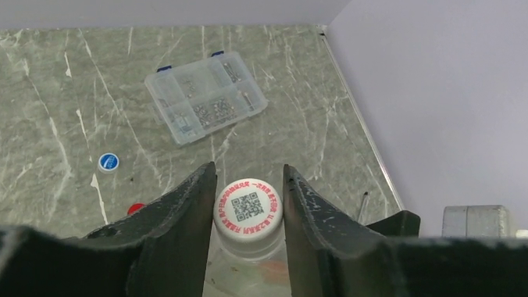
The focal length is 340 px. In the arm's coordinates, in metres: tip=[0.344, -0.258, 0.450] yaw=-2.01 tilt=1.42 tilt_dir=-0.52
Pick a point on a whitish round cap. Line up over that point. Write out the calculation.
Whitish round cap: pixel (247, 204)
Going straight down, the gripper lands at: (121, 272)
Offset right in the image ~ -0.002 m
Offset up in the image ~ -0.016 m (measured parallel to the ground, though from here the point appears above the landing spot)
Image right, in the arm's axes = (cos(yaw), sin(yaw)) = (cos(-2.01), sin(-2.01)) = (-0.425, -0.905)
Image up, in the arm's axes = (-sin(yaw), cos(yaw)) = (0.905, -0.425)
Move = offset right * image right + offset up * image up = -0.002 * (-0.425, -0.905) + (-0.016) * (0.905, -0.425) = (-0.014, 0.009) m
Target = tip + move = (0.344, -0.258) + (-0.014, 0.009) = (0.330, -0.249) m
Length of the move = sqrt((-0.014)**2 + 0.009**2) = 0.017 m
Lined up before moving (within 0.02 m)? 0.017 < 0.02, so yes
